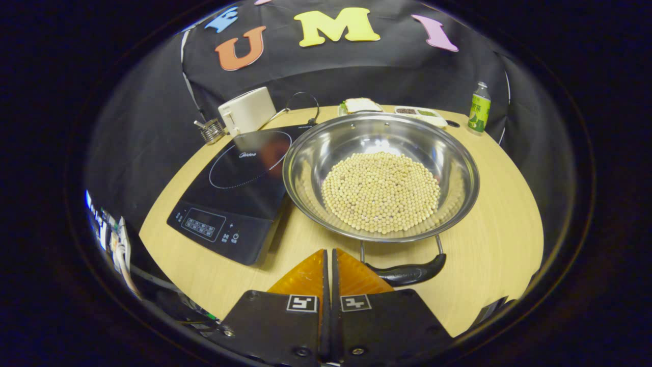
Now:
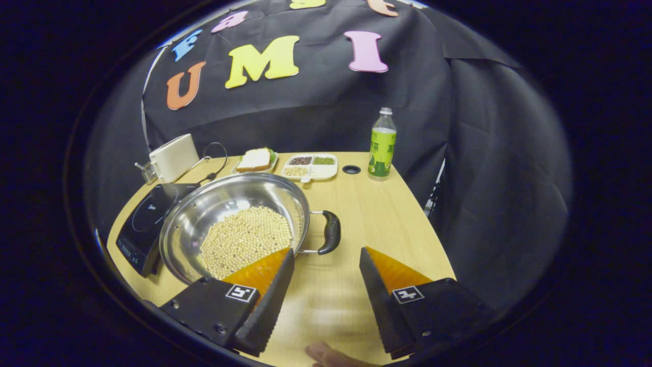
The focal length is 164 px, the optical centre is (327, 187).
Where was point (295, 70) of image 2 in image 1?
[377, 36]
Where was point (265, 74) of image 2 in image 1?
[345, 36]
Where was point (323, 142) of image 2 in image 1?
[409, 101]
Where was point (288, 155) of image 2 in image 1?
[388, 106]
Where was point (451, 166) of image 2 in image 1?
[511, 136]
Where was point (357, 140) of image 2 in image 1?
[442, 102]
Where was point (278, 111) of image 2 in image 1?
[365, 69]
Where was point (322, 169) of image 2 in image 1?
[432, 119]
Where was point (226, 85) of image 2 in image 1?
[300, 44]
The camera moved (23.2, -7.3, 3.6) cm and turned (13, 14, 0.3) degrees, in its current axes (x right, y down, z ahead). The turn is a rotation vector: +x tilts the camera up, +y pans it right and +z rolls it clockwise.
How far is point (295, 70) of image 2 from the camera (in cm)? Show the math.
Match in image 1: (377, 36)
Lens distortion: too large to triangulate
Estimated depth ≈ 52.0 cm
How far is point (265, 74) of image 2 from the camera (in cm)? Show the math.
Match in image 1: (345, 36)
Lens distortion: too large to triangulate
Estimated depth ≈ 52.2 cm
